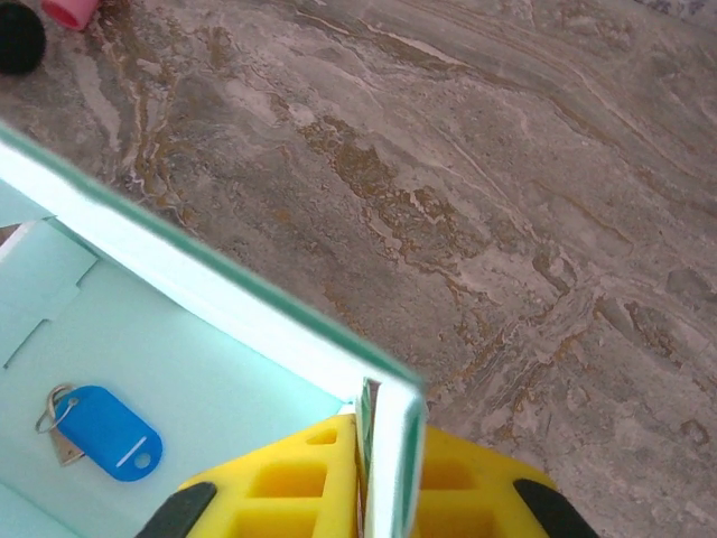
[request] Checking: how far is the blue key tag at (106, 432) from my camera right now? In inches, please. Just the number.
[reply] 7.3
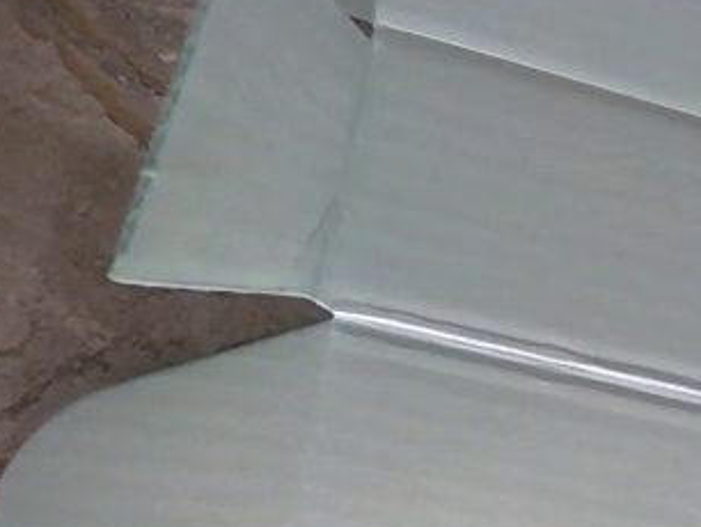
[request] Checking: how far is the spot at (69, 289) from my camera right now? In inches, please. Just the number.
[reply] 5.0
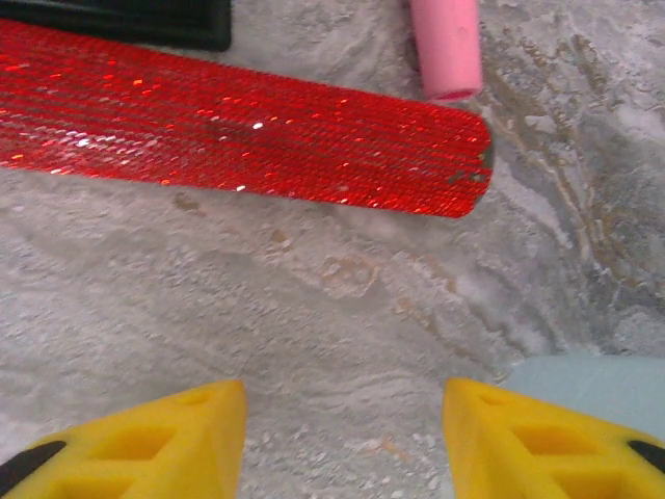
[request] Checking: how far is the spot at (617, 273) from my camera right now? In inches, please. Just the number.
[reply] 7.6
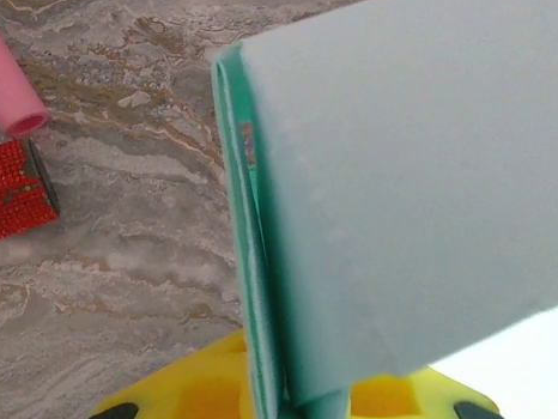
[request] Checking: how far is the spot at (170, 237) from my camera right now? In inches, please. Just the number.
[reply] 9.2
